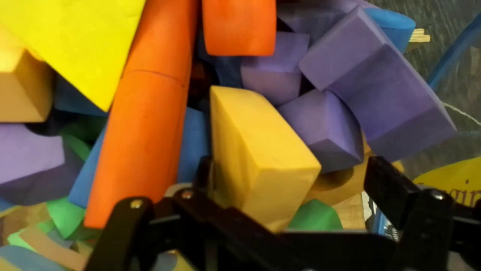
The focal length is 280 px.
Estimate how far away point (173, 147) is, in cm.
13.5
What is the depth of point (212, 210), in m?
0.100
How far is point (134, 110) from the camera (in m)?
0.129
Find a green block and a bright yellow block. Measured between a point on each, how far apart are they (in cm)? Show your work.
Green block: at (316, 217), depth ≈ 16.6 cm
Bright yellow block: at (266, 164), depth ≈ 12.0 cm
Gap across the image ≈ 5.1 cm
Depth gap = 16.6 − 12.0 = 4.6 cm
Distance = √(gap across the image² + depth gap²) = √(5.1² + 4.6²) = 6.9 cm
